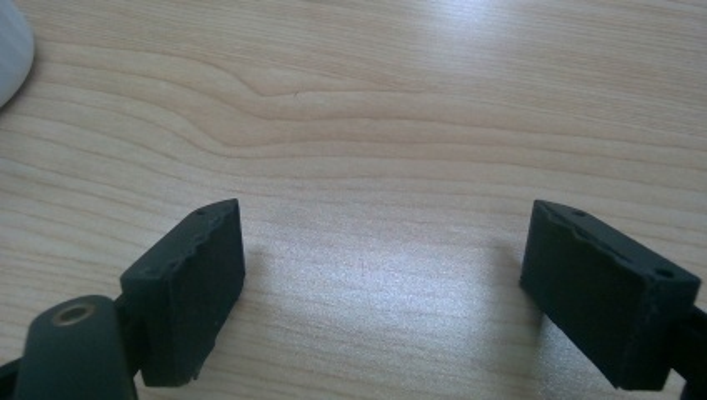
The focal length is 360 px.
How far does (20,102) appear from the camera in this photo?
0.136 m

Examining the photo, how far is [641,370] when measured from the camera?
63 millimetres

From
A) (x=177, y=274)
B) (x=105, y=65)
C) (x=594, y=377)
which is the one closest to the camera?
(x=177, y=274)

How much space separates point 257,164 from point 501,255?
0.083m

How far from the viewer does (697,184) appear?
0.391 ft

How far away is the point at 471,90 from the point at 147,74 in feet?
0.416

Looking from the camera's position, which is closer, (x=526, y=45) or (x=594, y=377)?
(x=594, y=377)

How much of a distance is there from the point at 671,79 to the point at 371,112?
4.66 inches

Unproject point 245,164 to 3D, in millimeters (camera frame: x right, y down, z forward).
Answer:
(-36, -12, 123)

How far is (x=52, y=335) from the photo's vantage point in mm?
53

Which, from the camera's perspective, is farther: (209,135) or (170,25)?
(170,25)

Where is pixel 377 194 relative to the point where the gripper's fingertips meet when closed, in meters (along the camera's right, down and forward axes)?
(-0.001, -0.008, 0.005)

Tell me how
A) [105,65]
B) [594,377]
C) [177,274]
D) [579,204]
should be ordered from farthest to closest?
[105,65] → [579,204] → [594,377] → [177,274]

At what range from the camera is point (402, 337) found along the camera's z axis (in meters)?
0.097

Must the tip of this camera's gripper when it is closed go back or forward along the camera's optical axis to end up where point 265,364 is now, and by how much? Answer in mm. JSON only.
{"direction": "back", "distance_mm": 18}

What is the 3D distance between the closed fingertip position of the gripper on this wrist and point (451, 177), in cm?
2.9

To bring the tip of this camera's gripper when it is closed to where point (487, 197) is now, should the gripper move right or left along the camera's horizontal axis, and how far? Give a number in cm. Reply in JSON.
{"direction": "right", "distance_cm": 3.5}

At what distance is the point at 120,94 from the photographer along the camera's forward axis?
0.138 meters

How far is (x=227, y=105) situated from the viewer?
13.5cm

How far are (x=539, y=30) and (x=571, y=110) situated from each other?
4.4cm

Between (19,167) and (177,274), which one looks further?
(19,167)

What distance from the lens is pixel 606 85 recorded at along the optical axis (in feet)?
0.456

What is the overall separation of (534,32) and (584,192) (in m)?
0.077

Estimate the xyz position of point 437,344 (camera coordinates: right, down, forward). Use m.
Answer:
(0.023, 0.039, 0.097)

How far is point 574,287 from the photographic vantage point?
2.87 inches

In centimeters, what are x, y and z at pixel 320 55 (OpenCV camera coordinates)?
(-1.3, -5.8, 14.7)
